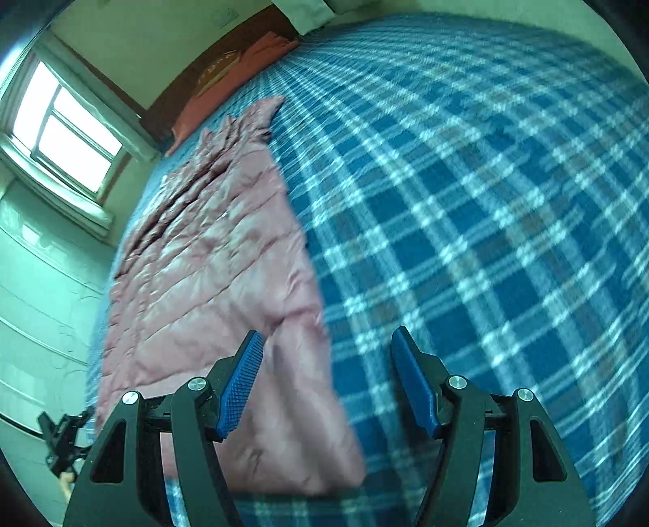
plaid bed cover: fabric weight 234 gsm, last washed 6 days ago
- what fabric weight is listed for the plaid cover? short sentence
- The plaid cover's fabric weight is listed as 234 gsm.
- Could you estimate how far the spot at pixel 178,323 is from the camera?
- Roughly 0.202 meters.
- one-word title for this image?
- Bedroom
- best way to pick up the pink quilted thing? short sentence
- Pinch a fold of the fabric near an edge and lift slowly.
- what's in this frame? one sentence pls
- A gripper's open black and blue jaws are over a bed with a blue and white plaid cover and a pink quilted item lying on it, with a window off to the left.
- Report the depth difference of the spot at pixel 173,134 with respect to the bed cover near 486,202.
- by 1.288 meters
- Do you think the spot at pixel 200,317 or the spot at pixel 215,244 is closer to the camera?
- That would be the spot at pixel 200,317.
- How far away does the spot at pixel 336,368 sit from the point where this was shot?
- Depth: 0.122 meters.
